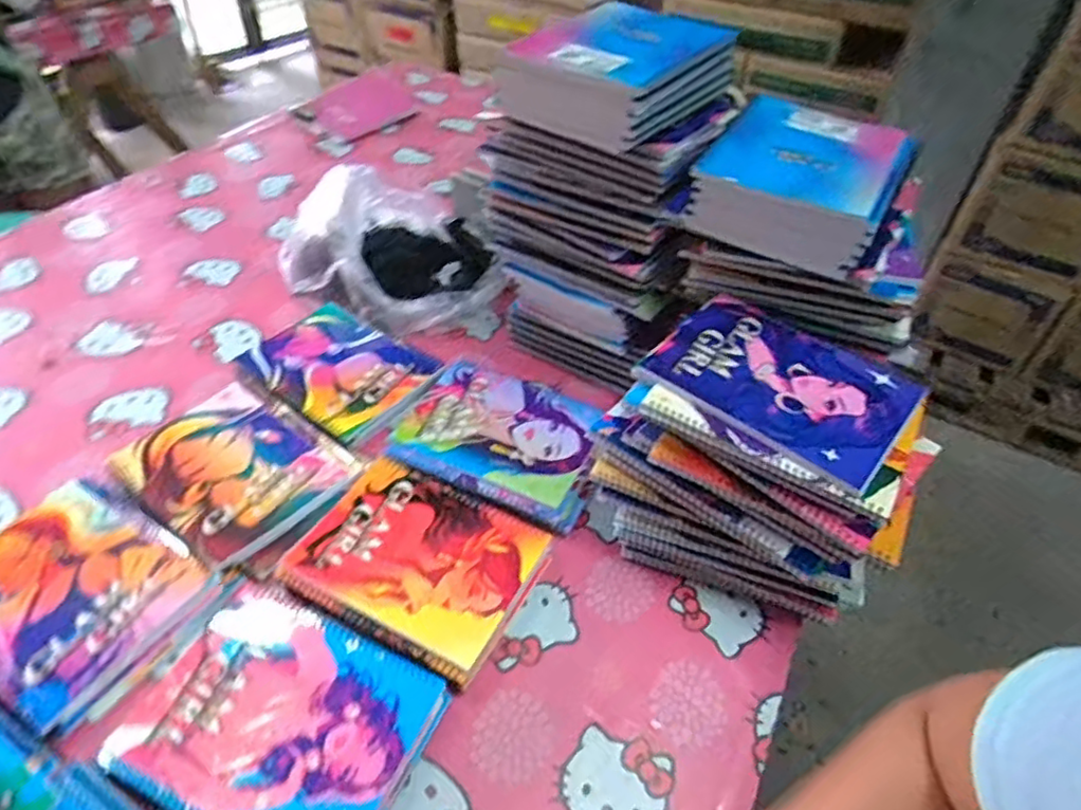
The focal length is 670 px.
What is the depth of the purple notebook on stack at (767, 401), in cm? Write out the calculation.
Endpoints: (677, 327), (895, 445)
Physical span ≈ 21.1 cm
Span in the image = sqrt((895 - 677)^2 + (445 - 327)^2) = 248 px
Depth = focal length * physical span / span in the image = 670 * 21.1 / 248 = 57.0 cm
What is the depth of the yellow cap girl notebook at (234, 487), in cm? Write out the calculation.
Endpoints: (107, 463), (361, 467)
Physical span ≈ 25.5 cm
Span in the image = sqrt((361 - 107)^2 + (467 - 463)^2) = 254 px
Depth = focal length * physical span / span in the image = 670 * 25.5 / 254 = 67.3 cm
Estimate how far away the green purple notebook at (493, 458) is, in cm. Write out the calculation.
Endpoints: (399, 420), (584, 504)
Physical span ≈ 21.9 cm
Span in the image = sqrt((584 - 399)^2 + (504 - 420)^2) = 203 px
Depth = focal length * physical span / span in the image = 670 * 21.9 / 203 = 72.3 cm
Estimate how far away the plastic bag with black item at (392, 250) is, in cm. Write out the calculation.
Endpoints: (284, 239), (496, 327)
Physical span ≈ 30.5 cm
Span in the image = sqrt((496 - 284)^2 + (327 - 239)^2) = 230 px
Depth = focal length * physical span / span in the image = 670 * 30.5 / 230 = 88.8 cm
